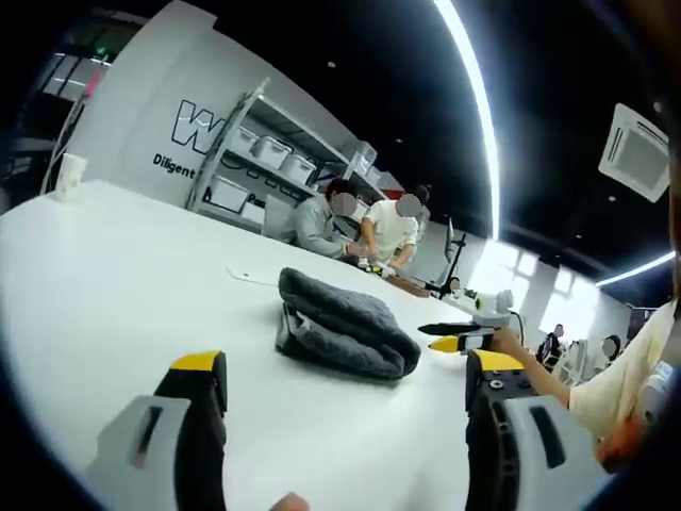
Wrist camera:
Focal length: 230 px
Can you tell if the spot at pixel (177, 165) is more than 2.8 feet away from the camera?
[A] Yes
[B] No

A

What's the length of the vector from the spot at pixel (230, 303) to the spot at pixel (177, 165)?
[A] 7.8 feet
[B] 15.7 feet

A

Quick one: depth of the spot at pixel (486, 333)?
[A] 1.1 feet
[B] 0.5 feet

A

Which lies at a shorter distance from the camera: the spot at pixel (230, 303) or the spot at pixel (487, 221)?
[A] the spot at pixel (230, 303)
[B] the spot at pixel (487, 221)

A

